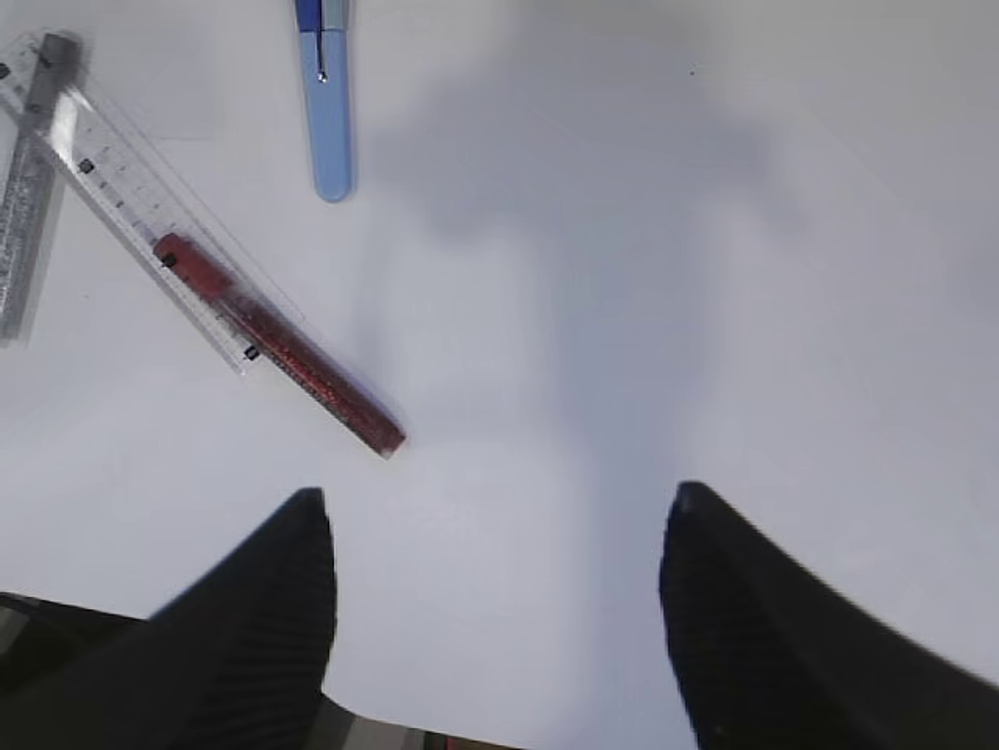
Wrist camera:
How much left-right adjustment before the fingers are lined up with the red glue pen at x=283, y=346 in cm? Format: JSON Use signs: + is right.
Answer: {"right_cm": -8.5}
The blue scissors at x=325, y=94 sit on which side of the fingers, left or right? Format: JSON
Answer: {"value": "left"}
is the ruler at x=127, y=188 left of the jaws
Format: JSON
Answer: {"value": true}
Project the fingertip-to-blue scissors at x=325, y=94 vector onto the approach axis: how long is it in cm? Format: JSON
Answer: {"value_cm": 23.5}
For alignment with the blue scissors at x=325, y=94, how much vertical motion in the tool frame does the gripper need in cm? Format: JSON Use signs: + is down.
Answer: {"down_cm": -3.6}
